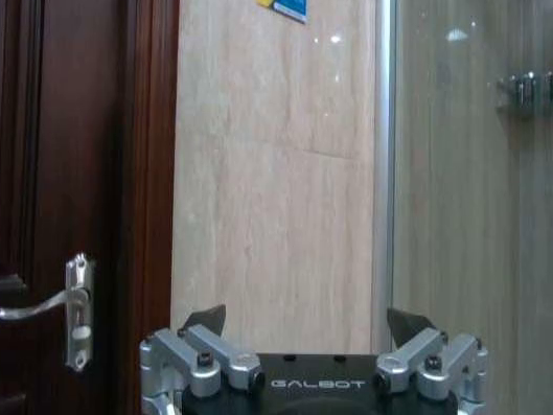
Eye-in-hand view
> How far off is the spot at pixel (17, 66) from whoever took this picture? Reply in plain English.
I'd estimate 55.0 centimetres.
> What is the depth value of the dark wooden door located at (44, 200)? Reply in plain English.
56.4 centimetres from the camera.
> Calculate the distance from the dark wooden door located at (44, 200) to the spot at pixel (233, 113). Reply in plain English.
Roughly 32.8 centimetres.
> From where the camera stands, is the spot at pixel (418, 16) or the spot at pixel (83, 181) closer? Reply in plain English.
Pretty sure it's the spot at pixel (83, 181).
